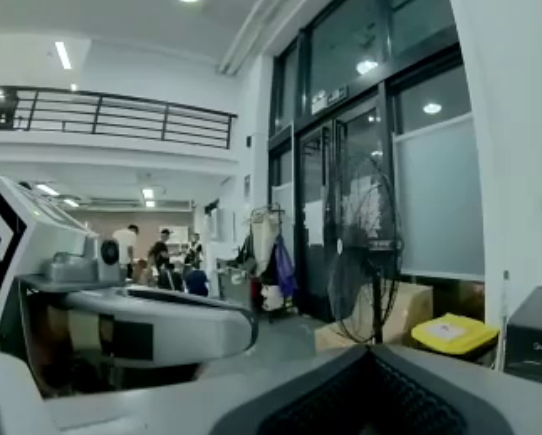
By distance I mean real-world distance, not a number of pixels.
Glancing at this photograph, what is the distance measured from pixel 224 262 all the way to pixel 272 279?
1.403m

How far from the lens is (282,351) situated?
8.151 feet

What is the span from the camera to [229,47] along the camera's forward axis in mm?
5021

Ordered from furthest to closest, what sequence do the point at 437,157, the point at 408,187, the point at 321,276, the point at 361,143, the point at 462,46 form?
the point at 321,276
the point at 361,143
the point at 408,187
the point at 437,157
the point at 462,46

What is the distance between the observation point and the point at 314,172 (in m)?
3.254

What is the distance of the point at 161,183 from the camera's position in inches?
228.68

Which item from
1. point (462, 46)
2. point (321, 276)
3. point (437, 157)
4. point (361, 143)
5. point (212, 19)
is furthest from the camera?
point (212, 19)

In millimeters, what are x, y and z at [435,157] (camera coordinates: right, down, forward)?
(1254, -502, 1676)

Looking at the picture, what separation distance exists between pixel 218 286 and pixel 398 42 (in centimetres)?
460.7

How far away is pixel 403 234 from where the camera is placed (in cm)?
195.9

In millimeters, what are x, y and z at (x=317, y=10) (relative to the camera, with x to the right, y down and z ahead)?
(476, -3258, 3403)

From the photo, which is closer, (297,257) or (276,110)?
(297,257)

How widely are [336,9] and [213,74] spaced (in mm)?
3043

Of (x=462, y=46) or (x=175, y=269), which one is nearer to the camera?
(x=462, y=46)

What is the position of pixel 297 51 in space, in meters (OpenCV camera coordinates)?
(0.267, -2.706, 3.818)

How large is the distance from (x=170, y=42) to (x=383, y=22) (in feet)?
14.150

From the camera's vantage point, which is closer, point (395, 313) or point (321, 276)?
point (395, 313)

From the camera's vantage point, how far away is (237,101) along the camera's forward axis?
5.495 metres

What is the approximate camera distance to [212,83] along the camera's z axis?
5327 mm

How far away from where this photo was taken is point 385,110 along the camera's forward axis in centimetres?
209.5

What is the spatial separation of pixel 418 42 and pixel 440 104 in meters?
0.618

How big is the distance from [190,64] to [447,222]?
18.710ft

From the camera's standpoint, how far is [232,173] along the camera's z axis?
5.247 meters
